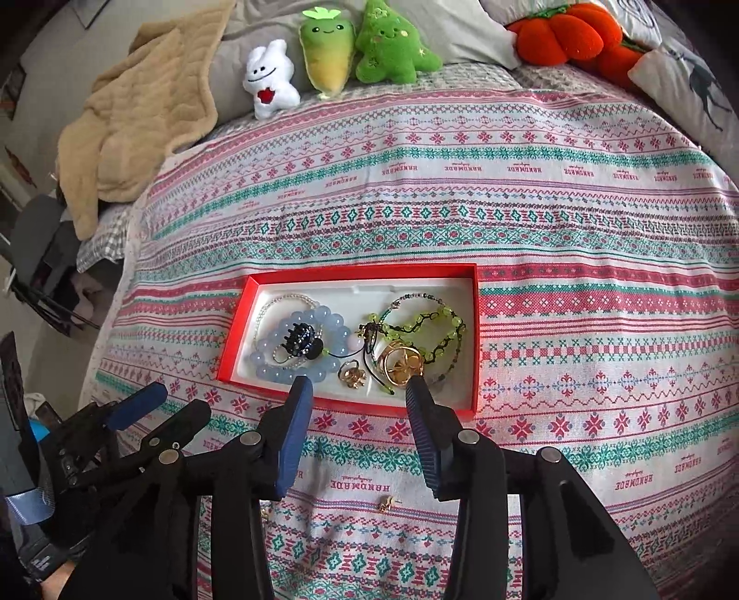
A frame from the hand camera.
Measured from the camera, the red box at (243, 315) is 0.223 m away.
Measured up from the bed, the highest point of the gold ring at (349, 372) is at 0.028 m.
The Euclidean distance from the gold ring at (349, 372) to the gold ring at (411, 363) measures 0.041 m.
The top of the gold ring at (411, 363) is 0.030 m above the bed.
